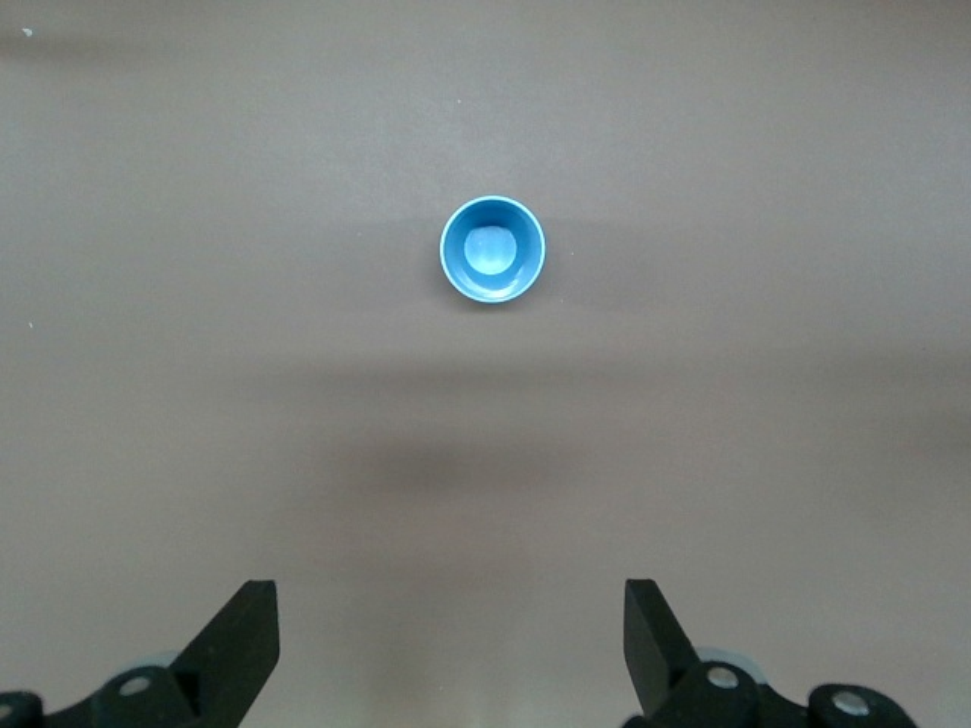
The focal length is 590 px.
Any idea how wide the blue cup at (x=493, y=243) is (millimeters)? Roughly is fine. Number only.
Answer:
88
